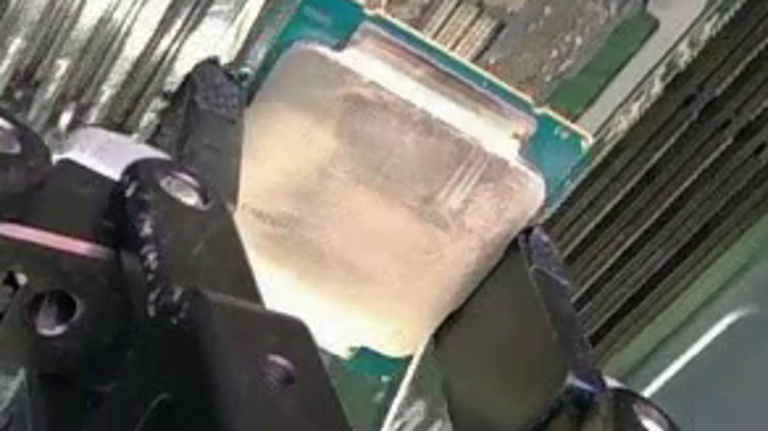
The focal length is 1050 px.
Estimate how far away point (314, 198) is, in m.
0.145
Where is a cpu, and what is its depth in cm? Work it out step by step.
Position in the image: (377, 193)
Opposite edges: (242, 113), (493, 262)
Apparent size = √((493 − 242)² + (262 − 113)²) = 292 px
True size ≈ 4.2 cm
Distance from the camera = focal length × true size ÷ apparent size = 1050 × 4.2 ÷ 292 = 15.1 cm
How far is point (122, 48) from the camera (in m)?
0.207
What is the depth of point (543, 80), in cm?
21.0
